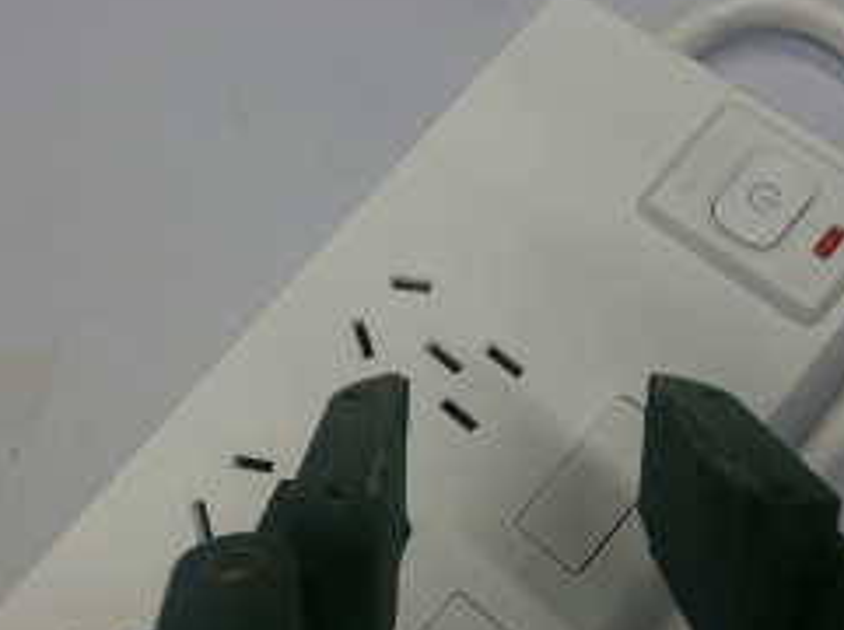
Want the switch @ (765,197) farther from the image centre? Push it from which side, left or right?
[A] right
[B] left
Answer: B
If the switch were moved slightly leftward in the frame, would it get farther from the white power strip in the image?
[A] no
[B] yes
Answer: A
